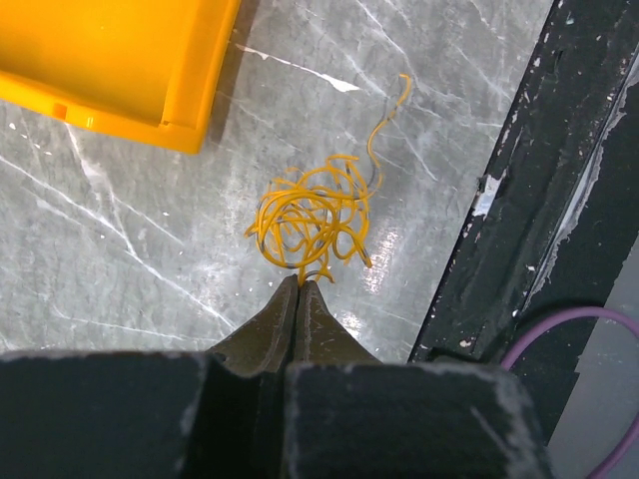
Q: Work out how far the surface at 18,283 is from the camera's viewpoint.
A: 286 millimeters
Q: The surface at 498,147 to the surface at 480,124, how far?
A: 21 millimeters
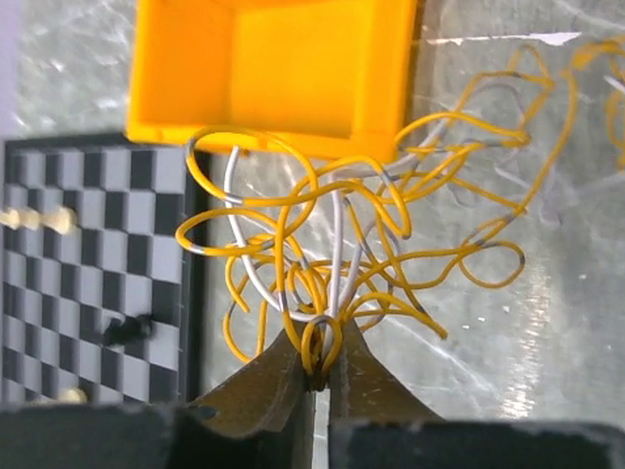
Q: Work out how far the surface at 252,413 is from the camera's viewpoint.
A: 77 millimeters
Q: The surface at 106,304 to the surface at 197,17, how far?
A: 258 millimeters
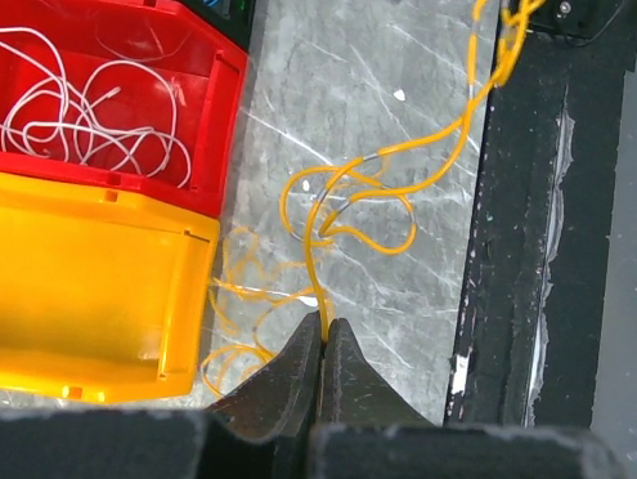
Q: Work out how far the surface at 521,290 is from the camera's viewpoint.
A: 391 millimeters
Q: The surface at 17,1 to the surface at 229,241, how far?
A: 197 millimeters
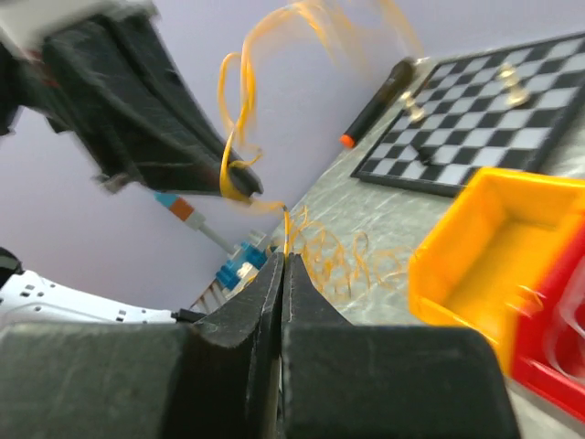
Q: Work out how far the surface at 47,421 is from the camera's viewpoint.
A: 29 millimeters
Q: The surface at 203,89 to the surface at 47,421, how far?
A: 738 millimeters
